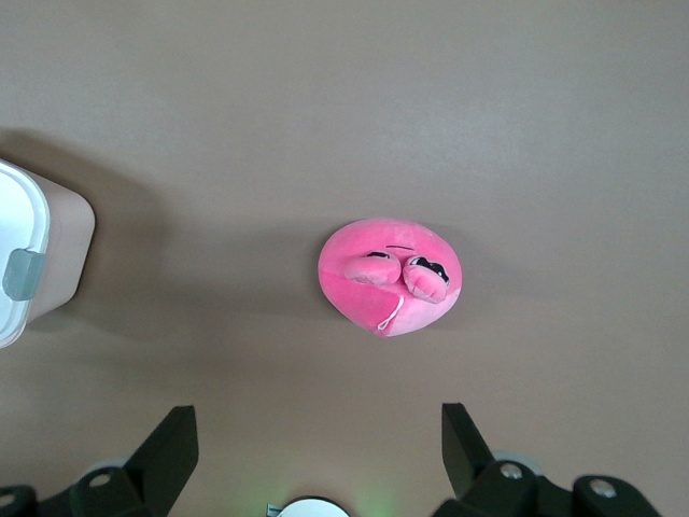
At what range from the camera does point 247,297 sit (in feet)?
2.16

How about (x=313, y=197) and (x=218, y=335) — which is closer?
(x=313, y=197)

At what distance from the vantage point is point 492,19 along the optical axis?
0.55m

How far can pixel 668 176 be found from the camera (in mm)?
568

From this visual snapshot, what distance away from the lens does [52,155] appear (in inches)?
25.26

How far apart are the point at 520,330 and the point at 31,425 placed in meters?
0.86

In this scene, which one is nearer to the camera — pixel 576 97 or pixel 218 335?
pixel 576 97

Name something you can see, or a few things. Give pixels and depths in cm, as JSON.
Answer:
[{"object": "toy", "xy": [390, 276], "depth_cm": 43.9}]

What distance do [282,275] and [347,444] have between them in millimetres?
304

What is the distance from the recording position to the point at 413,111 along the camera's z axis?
1.912 ft

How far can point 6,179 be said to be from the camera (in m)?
0.50

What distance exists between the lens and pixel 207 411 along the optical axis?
27.75 inches

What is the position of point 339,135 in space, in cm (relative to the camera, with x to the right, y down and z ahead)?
(-1.1, -18.0, 59.8)

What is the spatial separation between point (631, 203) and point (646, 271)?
0.341ft

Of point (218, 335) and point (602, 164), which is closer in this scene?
point (602, 164)

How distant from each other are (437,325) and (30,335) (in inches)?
26.98

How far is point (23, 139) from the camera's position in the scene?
640 millimetres

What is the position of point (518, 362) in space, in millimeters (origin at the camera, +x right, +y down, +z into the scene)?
(264, 157, 639)
